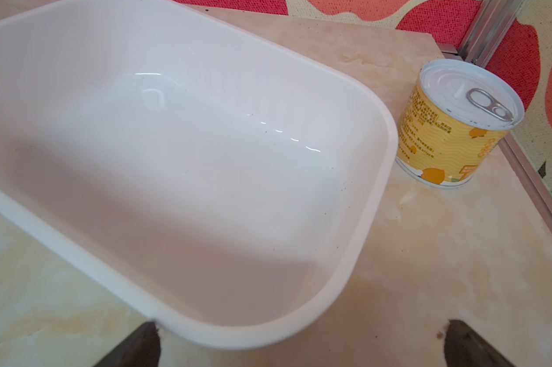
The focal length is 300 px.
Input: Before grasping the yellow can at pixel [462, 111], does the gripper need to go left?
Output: Nope
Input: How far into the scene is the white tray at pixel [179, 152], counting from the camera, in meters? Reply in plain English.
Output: The distance between the lens and the white tray is 0.219 m.
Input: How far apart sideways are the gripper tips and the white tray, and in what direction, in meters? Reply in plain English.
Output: Lining my fingers up with the white tray takes a sideways move of 0.091 m left.
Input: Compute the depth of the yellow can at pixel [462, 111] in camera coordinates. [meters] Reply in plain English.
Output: Along the camera's viewing axis, the yellow can at pixel [462, 111] is 0.204 m out.
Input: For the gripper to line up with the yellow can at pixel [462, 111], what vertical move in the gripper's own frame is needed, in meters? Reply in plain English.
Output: In the gripper's frame, the yellow can at pixel [462, 111] sits relative to its pointing line, up or down, at 0.031 m up.
